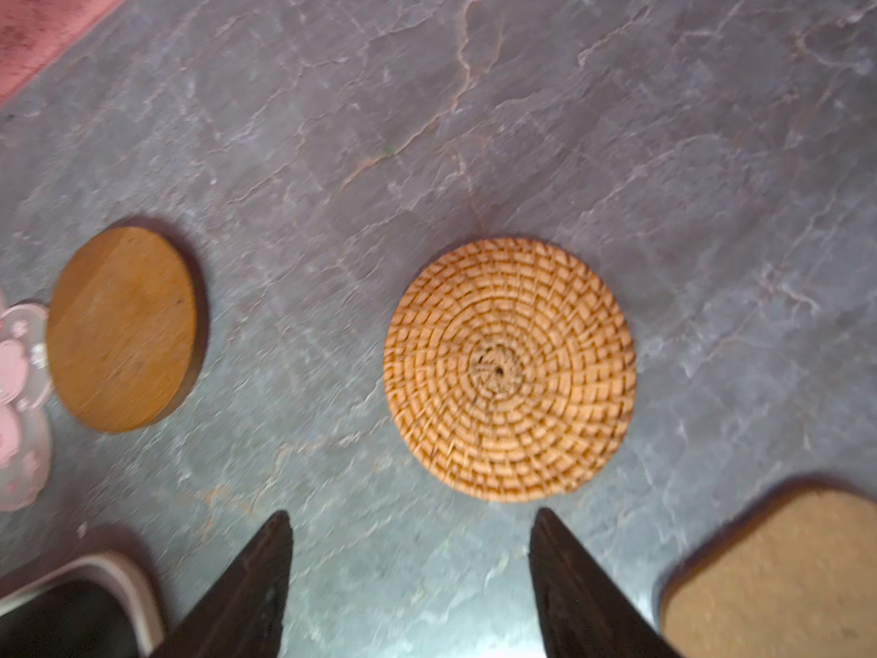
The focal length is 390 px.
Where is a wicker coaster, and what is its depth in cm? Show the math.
Pixel: (510, 357)
Edge pixels: (387, 395), (631, 343)
Apparent span = sqrt((631 - 387)^2 + (395 - 343)^2) = 249 px
Physical span: about 10.6 cm
Depth = focal length * physical span / apparent span = 390 * 10.6 / 249 = 16.6 cm
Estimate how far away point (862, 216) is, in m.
0.14
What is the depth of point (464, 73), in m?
0.19
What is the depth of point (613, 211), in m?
0.17
